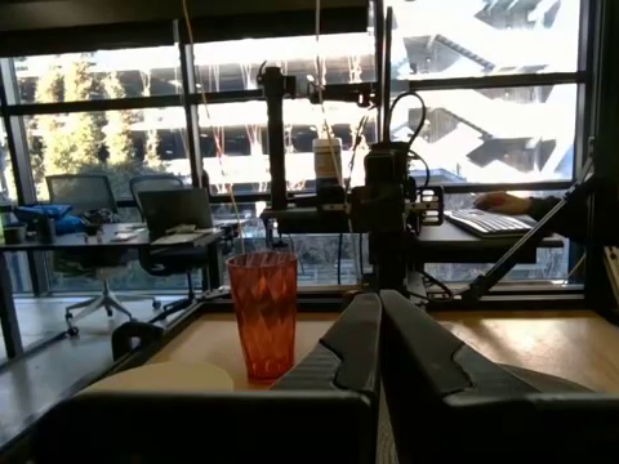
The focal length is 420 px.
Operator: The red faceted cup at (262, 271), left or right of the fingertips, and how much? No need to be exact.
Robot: 11 cm to the left.
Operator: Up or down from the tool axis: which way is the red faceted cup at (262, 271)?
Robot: Down.
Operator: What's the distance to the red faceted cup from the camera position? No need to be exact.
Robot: 50 cm.
